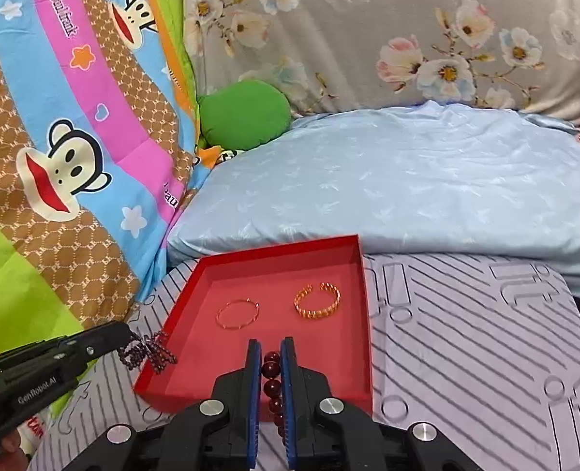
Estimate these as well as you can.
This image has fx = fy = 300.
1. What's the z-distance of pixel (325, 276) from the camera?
Its depth is about 41.4 cm.
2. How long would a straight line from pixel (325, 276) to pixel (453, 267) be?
That's roughly 18.2 cm.
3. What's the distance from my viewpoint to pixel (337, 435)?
Roughly 6.3 cm.
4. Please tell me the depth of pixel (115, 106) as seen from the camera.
55.3 cm, roughly.
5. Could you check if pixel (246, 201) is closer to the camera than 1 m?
yes
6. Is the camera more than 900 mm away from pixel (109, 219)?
no
